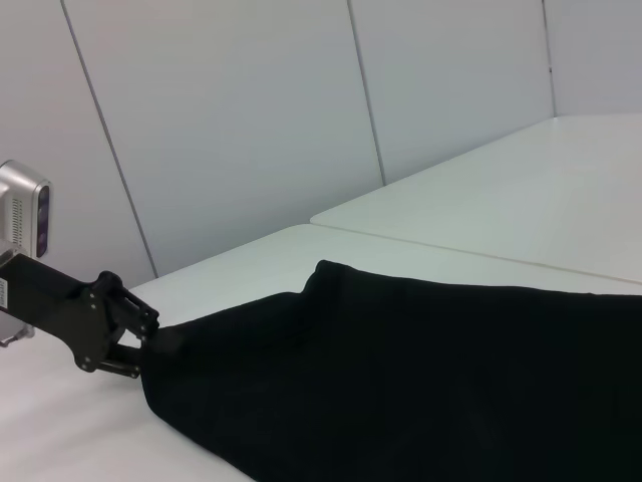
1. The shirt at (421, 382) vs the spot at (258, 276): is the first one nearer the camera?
yes
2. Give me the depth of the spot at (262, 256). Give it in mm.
763 millimeters.
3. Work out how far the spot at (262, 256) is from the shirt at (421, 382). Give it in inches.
15.4 inches or so.
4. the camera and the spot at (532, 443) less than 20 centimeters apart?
no
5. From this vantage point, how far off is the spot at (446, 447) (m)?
0.340 meters.
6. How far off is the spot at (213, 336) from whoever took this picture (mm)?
Approximately 521 millimeters.
